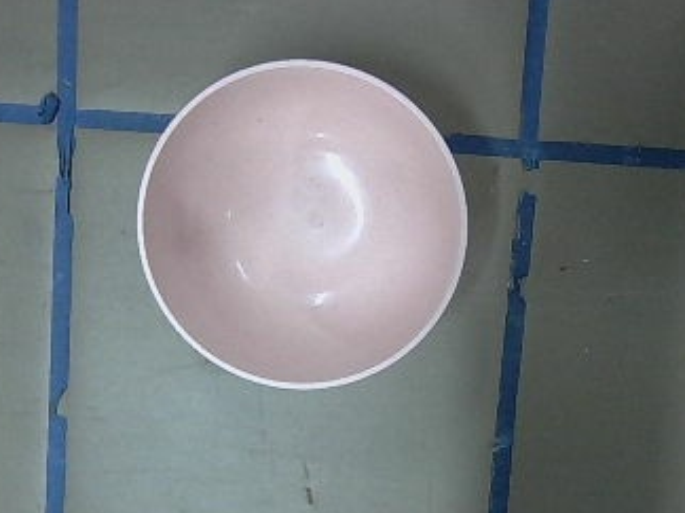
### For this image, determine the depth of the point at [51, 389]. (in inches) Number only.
20.7

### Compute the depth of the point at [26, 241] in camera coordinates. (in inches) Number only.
20.4

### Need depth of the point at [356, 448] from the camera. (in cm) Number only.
51.9

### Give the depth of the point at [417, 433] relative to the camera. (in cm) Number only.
51.6

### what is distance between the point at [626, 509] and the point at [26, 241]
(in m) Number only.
0.347

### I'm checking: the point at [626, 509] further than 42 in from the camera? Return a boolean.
false

